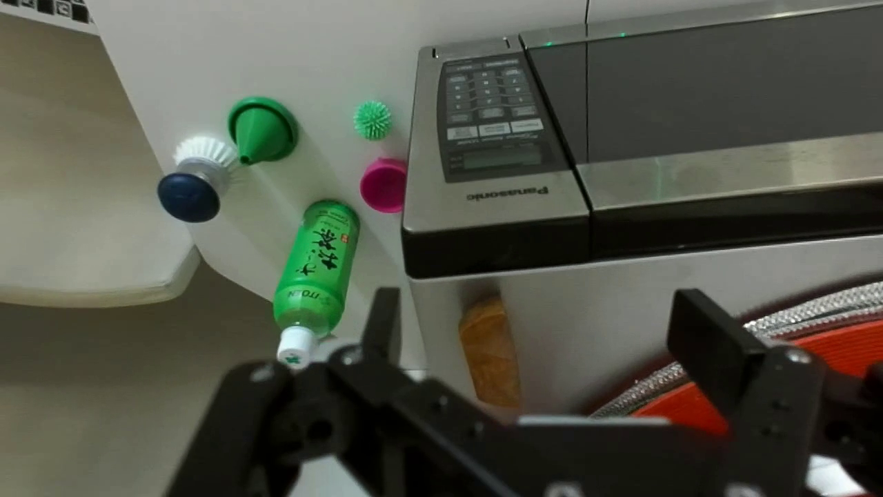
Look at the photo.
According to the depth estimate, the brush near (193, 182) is 495 millimetres from the camera.
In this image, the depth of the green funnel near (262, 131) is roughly 497 millimetres.
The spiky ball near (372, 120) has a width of 37 millimetres.
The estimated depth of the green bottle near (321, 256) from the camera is 510 millimetres.
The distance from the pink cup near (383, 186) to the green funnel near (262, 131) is 131 millimetres.
